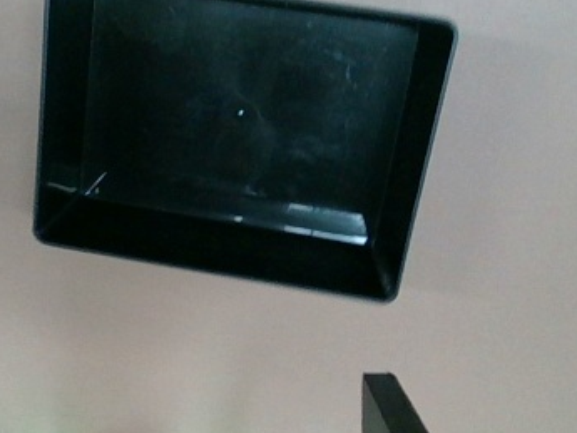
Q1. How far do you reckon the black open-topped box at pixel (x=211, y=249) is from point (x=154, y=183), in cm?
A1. Estimated: 10.0 centimeters.

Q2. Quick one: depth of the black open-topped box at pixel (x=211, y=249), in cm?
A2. Approximately 60.7 centimeters.

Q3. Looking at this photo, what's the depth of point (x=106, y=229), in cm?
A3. Somewhere near 60.5 centimeters.

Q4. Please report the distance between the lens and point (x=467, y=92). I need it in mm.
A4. 605 millimeters or so.

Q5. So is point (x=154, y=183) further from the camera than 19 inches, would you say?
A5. yes

